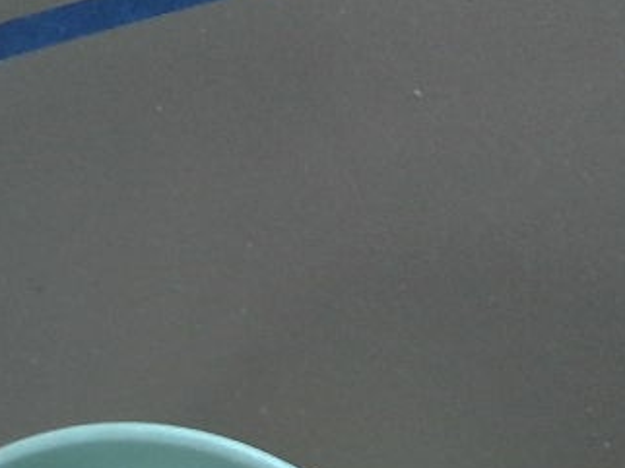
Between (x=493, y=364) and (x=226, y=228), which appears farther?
(x=226, y=228)

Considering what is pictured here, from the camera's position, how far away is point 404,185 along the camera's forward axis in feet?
0.673

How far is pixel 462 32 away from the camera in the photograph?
207 millimetres

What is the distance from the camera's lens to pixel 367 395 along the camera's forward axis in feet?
0.655

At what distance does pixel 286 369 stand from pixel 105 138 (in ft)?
0.246

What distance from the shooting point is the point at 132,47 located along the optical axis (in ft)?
0.749

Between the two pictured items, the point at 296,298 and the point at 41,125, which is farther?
the point at 41,125

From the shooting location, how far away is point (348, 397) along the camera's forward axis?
20.1 cm

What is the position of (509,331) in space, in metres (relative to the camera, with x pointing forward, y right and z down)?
(0.194, 0.042, 0.021)

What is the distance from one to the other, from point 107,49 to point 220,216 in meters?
0.054

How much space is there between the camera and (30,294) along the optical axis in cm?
22.5

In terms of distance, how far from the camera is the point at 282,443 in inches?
7.98

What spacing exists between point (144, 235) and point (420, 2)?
0.279 feet

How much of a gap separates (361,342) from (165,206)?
59mm

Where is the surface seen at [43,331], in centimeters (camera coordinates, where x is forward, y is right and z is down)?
(22.2, -6.8, 2.4)

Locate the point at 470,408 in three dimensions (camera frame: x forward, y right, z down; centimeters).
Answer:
(19.4, 3.4, 3.8)

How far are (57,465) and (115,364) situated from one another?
0.185 ft

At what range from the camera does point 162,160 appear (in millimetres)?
221

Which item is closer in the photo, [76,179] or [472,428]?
[472,428]

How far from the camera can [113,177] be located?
0.224 m

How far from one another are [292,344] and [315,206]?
3.2cm
